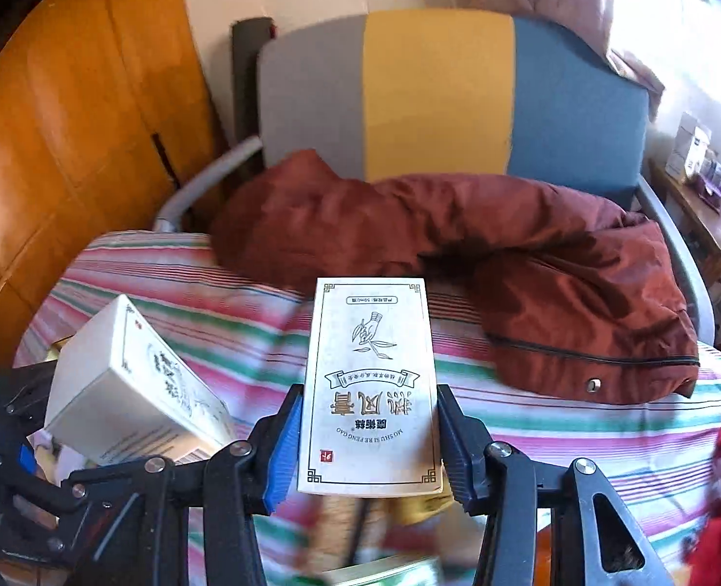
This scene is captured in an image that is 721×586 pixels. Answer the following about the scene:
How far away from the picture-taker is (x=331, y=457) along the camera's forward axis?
92mm

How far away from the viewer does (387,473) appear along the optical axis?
0.290ft

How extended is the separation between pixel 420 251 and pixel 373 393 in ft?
0.639

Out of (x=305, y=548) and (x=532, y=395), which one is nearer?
(x=305, y=548)

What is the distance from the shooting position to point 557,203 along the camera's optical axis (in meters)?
0.226

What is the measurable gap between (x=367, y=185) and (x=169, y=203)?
2.148 feet

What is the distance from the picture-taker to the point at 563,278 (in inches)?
8.54

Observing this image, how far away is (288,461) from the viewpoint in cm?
8.2

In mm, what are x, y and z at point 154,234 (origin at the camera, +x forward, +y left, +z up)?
(527, 444, 133)

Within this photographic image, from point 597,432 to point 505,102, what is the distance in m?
0.680

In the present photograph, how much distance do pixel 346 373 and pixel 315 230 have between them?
170mm

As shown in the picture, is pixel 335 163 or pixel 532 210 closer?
pixel 532 210

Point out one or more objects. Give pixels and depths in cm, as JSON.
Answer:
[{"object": "flat box", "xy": [370, 390], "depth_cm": 10.6}]

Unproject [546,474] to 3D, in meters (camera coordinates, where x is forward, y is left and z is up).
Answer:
(0.060, -0.052, -0.050)

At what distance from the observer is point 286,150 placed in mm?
848

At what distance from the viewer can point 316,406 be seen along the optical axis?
104 mm

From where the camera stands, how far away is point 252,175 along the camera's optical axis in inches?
38.82

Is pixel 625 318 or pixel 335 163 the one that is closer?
pixel 625 318
